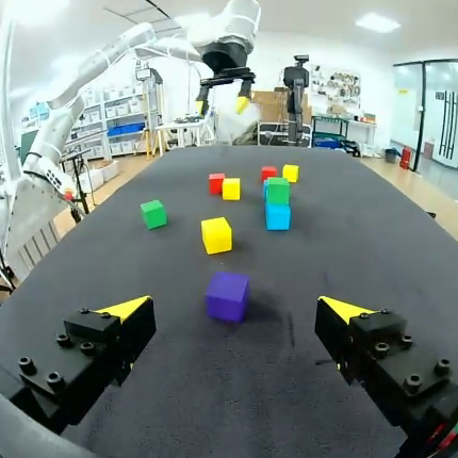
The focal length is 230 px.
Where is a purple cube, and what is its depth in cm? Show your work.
Position in the image: (228, 288)
Opposite edges: (206, 293), (246, 299)
Size in the image = √((246 − 206)² + (299 − 293)²) = 40 px
Actual size ≈ 3.2 cm
Distance = focal length × actual size / size in the image = 230 × 3.2 / 40 = 18.4 cm
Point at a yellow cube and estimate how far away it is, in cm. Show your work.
Position in the image: (216, 231)
Opposite edges: (214, 218), (220, 253)
Size in the image = √((220 − 214)² + (253 − 218)²) = 36 px
Actual size ≈ 4.2 cm
Distance = focal length × actual size / size in the image = 230 × 4.2 / 36 = 26.8 cm
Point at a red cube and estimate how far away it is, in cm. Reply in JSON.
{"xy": [216, 180], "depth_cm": 41.3}
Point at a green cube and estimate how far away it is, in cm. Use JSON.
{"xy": [154, 217], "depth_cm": 30.8}
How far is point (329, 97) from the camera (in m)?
3.958
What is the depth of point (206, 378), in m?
0.131
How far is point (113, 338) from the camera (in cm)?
6.2
